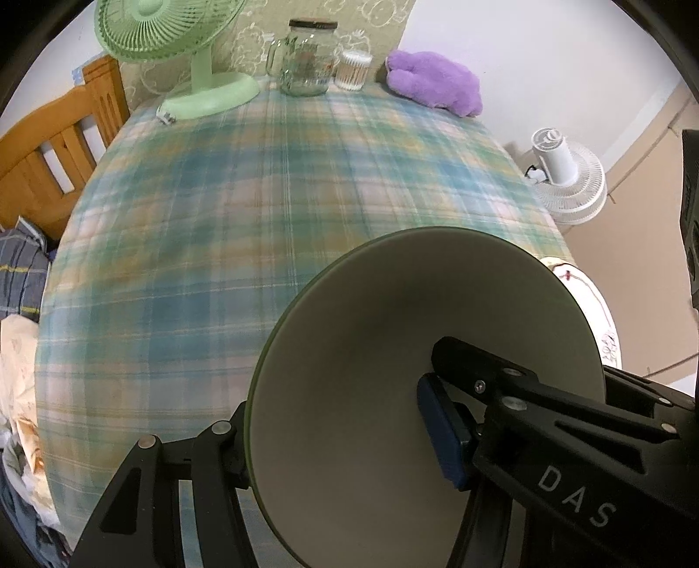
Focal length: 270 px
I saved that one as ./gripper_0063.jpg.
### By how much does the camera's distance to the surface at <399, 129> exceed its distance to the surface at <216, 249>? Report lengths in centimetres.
about 13.6 centimetres

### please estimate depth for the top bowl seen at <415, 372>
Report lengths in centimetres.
about 11.5 centimetres

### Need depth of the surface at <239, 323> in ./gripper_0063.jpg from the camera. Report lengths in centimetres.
about 17.8 centimetres

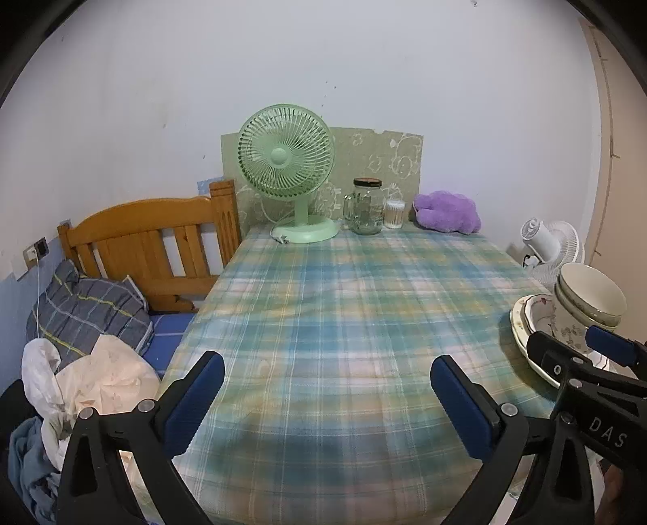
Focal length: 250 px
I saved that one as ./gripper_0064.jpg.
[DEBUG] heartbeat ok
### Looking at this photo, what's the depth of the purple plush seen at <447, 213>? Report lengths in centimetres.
about 63.6 centimetres

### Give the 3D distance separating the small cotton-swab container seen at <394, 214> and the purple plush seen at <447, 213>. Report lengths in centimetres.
about 16.1 centimetres

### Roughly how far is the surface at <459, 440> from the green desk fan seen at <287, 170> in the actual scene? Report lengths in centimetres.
about 50.9 centimetres

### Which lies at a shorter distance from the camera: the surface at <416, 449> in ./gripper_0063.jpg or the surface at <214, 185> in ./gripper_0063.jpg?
the surface at <416, 449> in ./gripper_0063.jpg

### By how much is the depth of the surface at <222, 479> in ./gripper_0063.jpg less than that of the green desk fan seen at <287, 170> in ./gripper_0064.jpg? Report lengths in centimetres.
40.3 centimetres

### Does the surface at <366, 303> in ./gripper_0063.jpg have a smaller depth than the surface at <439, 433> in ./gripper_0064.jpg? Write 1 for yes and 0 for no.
1

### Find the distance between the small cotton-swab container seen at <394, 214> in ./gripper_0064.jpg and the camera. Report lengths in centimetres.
about 64.6 centimetres

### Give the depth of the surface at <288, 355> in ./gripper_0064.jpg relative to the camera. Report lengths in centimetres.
about 28.6 centimetres

